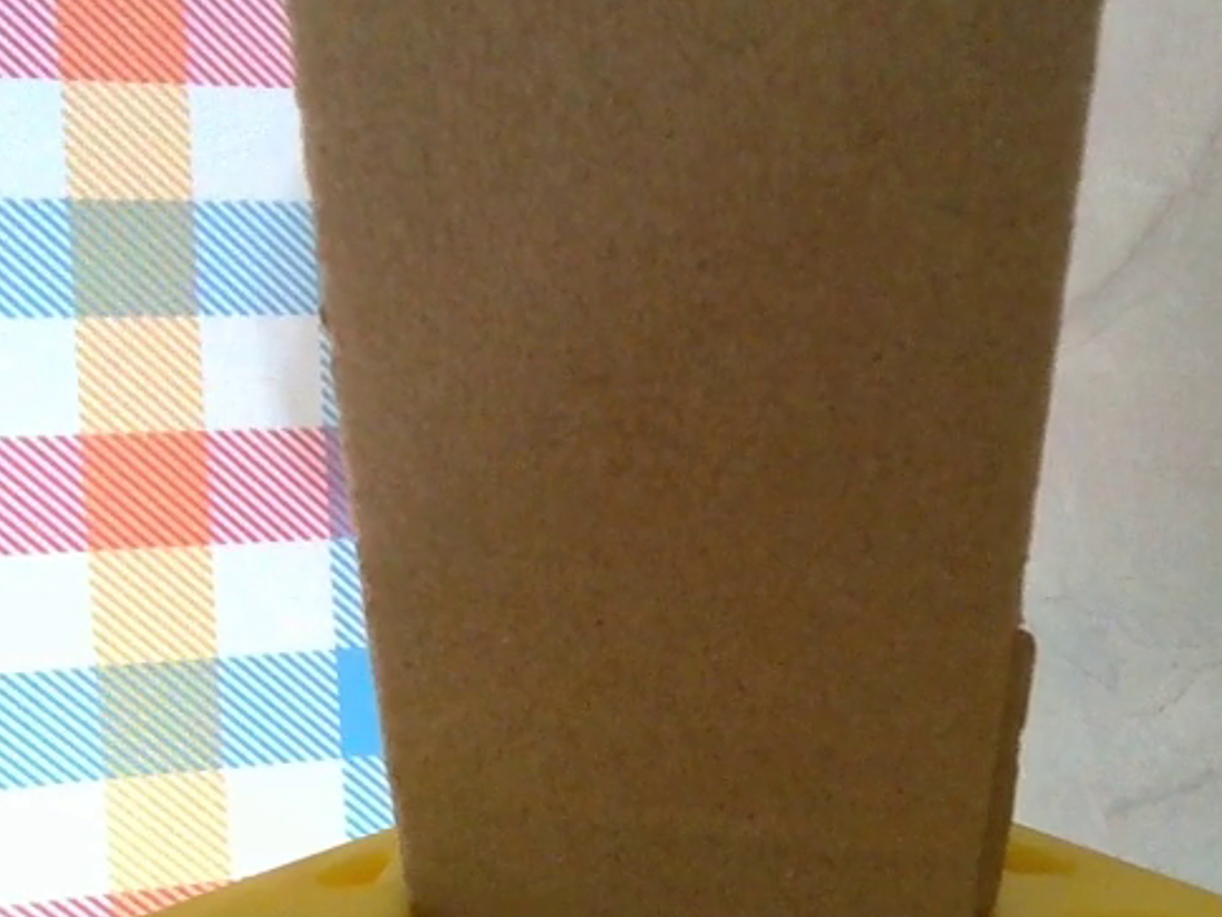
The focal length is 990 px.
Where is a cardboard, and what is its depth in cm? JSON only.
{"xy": [691, 175], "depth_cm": 5.4}
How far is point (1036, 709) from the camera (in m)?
0.423
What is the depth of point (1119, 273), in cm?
35.7
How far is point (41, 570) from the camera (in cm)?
72.4
